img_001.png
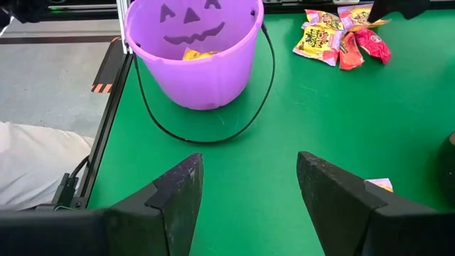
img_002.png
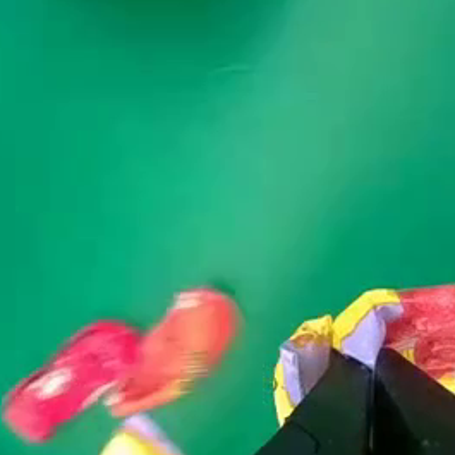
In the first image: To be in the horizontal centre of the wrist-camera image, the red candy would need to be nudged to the left.
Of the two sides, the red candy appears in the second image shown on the left.
